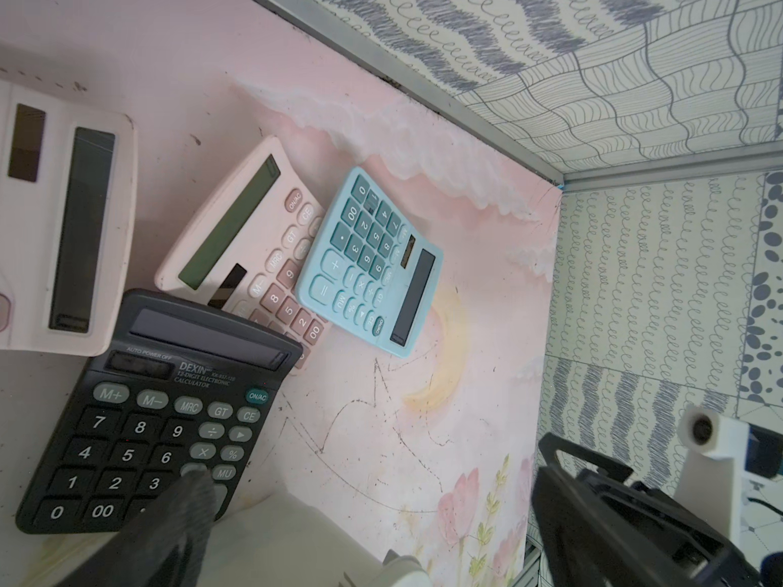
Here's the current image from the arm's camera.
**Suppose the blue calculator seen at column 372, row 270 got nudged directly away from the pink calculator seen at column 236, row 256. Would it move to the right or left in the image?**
right

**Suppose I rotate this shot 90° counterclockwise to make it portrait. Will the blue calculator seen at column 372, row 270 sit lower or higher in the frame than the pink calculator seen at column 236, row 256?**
higher

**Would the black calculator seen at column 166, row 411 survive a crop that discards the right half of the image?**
yes

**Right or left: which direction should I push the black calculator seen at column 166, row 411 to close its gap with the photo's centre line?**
right

